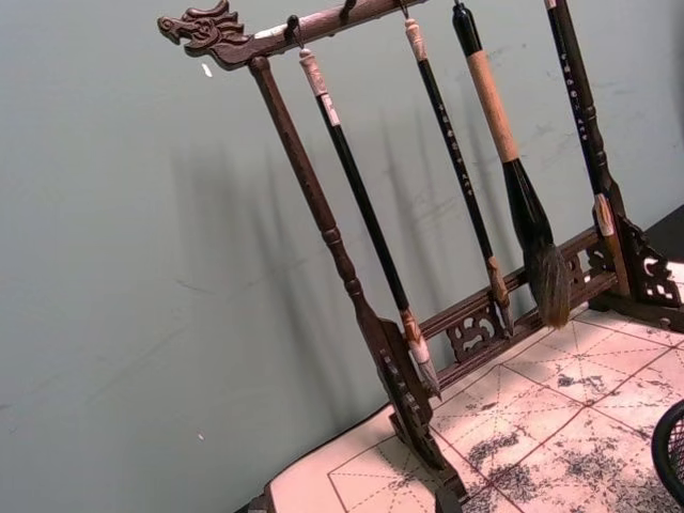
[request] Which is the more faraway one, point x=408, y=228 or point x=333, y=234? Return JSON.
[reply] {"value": "point x=408, y=228"}
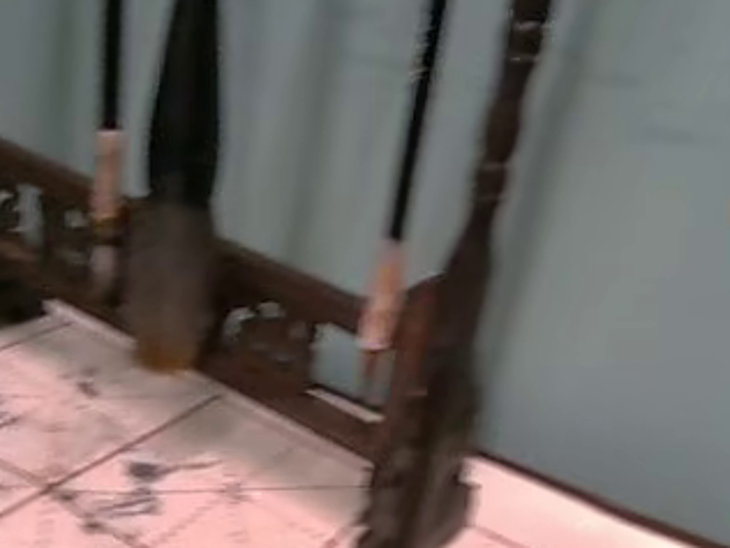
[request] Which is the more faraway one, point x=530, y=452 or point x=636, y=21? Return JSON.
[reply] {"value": "point x=530, y=452"}
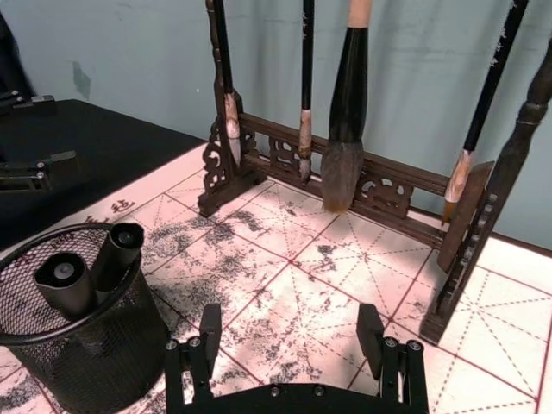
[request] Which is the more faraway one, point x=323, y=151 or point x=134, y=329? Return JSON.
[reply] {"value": "point x=323, y=151"}
